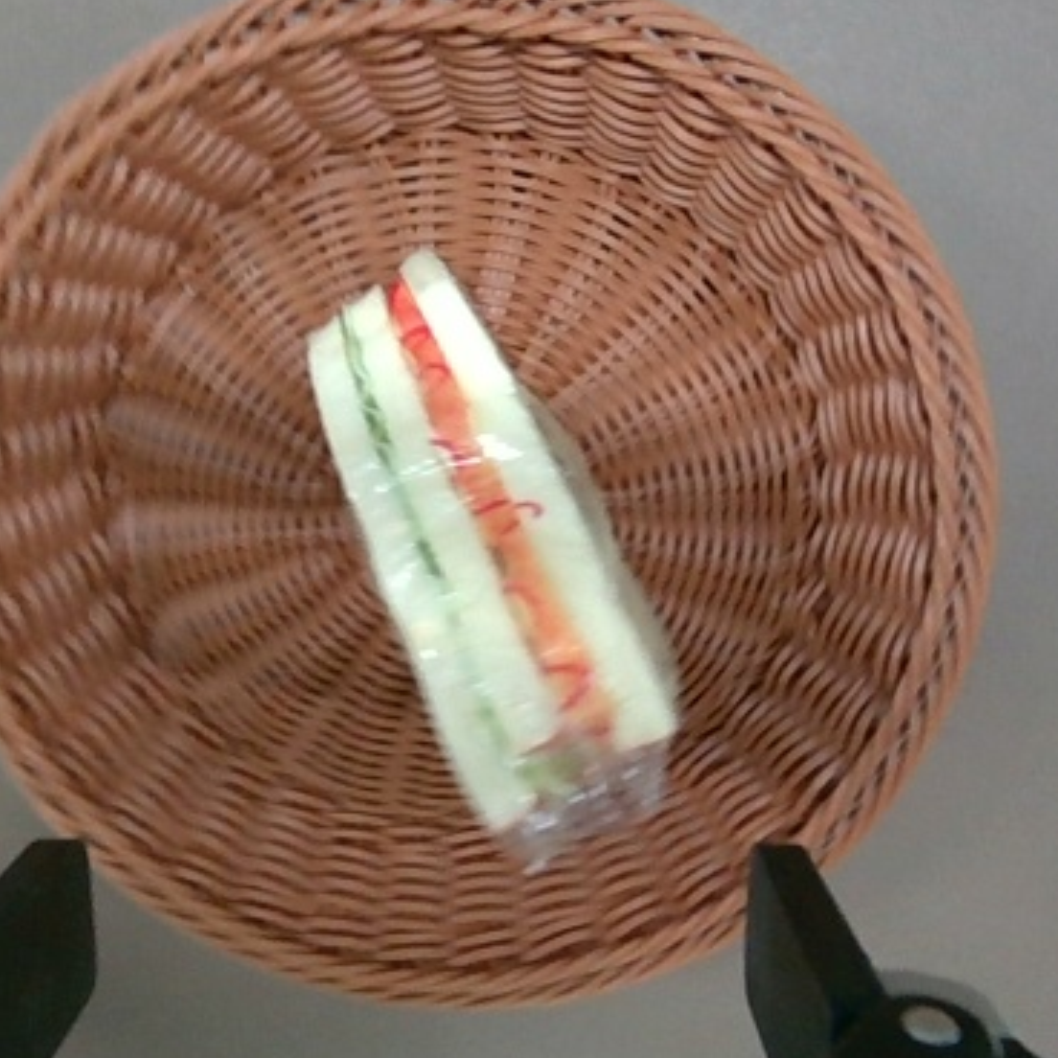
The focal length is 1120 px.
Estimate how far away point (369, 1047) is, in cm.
40.2
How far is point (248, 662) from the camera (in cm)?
35.5
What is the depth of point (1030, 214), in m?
0.329
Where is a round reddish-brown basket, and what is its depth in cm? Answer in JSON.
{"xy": [104, 288], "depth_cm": 31.7}
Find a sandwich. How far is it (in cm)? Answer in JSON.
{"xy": [481, 541], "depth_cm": 26.2}
